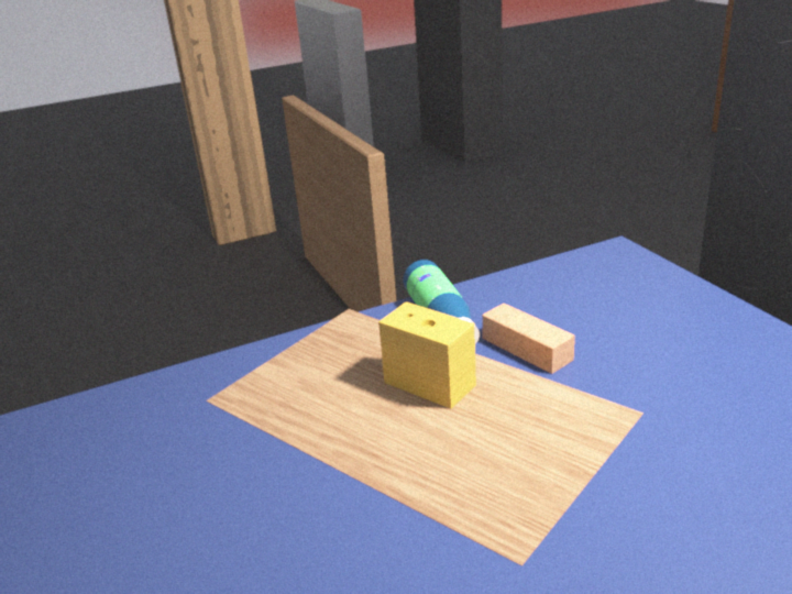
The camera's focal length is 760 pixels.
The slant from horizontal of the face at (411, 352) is 90°.
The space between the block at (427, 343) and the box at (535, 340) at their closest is 6.3 centimetres.
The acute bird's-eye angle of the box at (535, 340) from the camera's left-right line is 50°.
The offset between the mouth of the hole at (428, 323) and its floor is 0.5 centimetres.
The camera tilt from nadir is 61°.
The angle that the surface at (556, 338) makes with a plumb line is 88°.
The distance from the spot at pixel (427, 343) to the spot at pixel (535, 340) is 11.8 centimetres.
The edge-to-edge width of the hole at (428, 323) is 1.4 centimetres.
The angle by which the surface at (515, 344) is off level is 90°.
